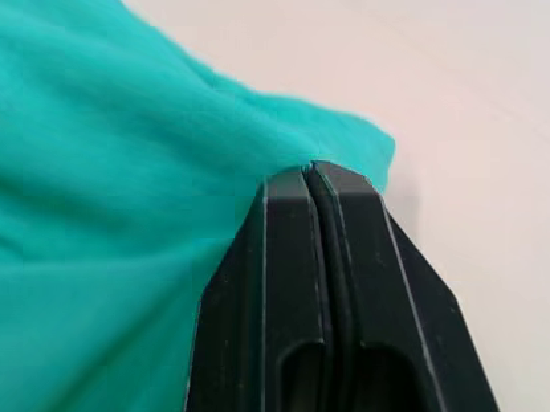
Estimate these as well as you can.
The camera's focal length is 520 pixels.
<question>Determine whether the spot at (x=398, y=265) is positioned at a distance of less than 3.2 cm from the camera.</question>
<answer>No.</answer>
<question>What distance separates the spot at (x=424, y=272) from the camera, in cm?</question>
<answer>Approximately 7 cm.</answer>
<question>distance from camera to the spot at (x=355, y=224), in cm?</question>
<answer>Approximately 7 cm.</answer>
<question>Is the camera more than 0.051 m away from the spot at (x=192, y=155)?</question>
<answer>Yes.</answer>
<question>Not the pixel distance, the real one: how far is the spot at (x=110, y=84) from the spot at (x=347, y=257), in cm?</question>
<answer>Approximately 7 cm.</answer>
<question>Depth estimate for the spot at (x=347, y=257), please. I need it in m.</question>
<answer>Approximately 0.06 m.</answer>
